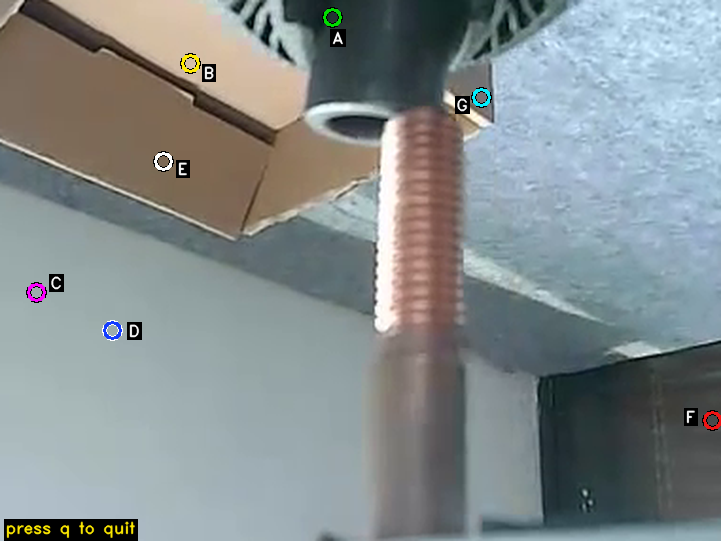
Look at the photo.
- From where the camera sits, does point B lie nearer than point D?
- yes
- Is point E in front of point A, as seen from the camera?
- no
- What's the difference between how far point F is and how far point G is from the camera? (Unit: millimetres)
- I'd say 389 millimeters.
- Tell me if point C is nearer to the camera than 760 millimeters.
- yes
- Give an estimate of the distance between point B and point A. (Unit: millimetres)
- Approximately 271 millimeters.
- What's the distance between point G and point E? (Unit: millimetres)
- The distance is about 146 millimeters.
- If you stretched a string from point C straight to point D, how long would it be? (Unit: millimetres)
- I'd say 50 millimeters.
